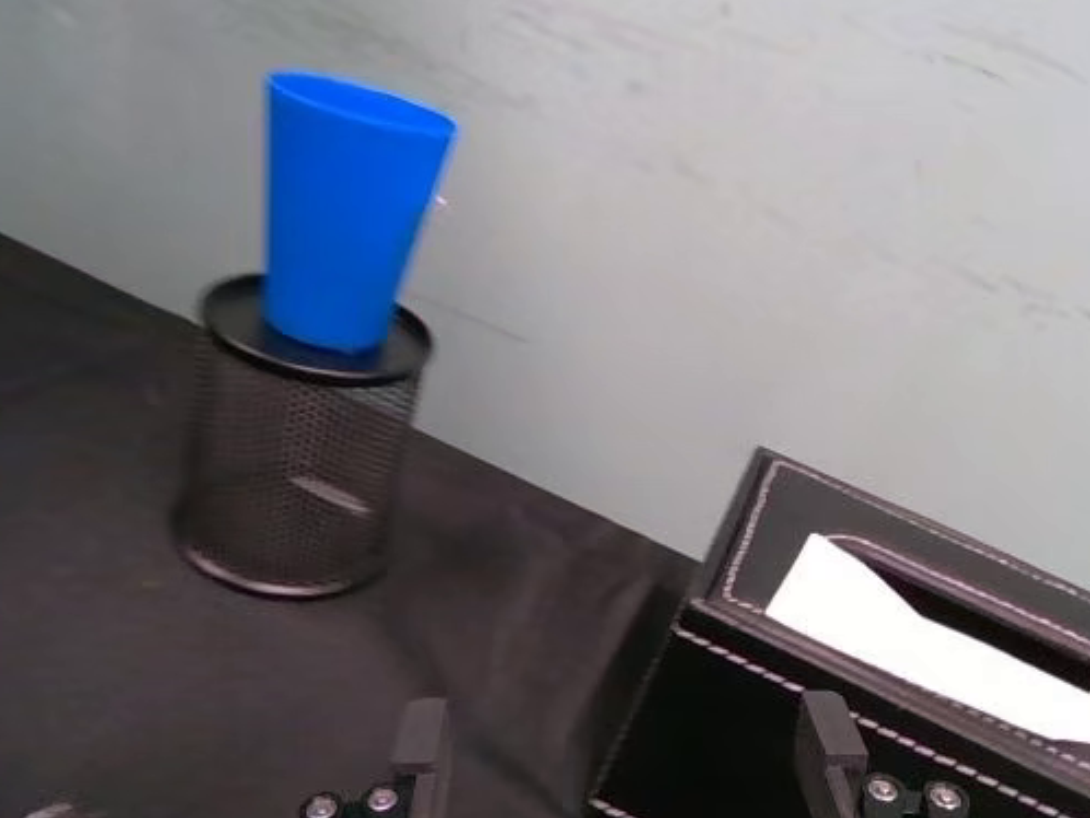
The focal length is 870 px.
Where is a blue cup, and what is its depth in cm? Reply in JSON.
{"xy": [355, 154], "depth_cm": 26.4}
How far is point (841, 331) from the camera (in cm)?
67.5
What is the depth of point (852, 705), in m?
0.227
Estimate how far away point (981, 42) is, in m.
0.574
